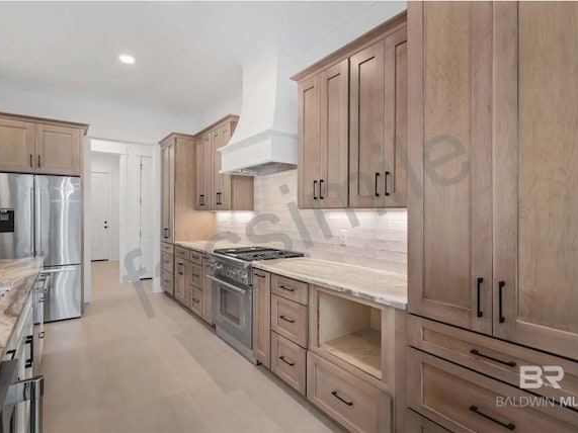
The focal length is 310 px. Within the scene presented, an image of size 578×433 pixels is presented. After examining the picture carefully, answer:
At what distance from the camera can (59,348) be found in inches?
127

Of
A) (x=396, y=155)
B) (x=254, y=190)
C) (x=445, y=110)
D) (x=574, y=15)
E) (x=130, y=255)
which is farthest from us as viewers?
(x=130, y=255)

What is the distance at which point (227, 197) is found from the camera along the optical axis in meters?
4.01

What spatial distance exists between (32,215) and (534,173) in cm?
480

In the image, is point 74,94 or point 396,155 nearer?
point 396,155

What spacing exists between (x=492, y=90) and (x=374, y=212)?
1.39 metres

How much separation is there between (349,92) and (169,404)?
2.61 m

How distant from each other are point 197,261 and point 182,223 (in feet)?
3.46

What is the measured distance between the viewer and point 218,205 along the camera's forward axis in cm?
422

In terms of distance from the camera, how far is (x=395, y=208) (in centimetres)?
216

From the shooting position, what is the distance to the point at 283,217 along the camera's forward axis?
141 inches

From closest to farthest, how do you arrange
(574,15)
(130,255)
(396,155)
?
(574,15) < (396,155) < (130,255)

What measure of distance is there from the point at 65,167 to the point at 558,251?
4.88 m

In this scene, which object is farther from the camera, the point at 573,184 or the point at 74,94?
the point at 74,94

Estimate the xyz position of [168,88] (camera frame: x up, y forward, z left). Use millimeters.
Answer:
(1756, 4345, 1649)

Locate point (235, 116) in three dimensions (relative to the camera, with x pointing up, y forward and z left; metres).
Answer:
(1.24, 3.92, 0.67)

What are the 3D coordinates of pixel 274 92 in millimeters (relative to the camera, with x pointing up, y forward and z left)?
(1197, 3029, 135)

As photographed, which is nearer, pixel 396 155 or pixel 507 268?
pixel 507 268

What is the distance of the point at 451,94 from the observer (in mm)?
1364

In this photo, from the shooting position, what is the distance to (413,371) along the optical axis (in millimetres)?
1519

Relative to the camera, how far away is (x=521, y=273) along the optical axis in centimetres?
114

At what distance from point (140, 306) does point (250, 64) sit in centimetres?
367

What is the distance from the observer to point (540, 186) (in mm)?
1095
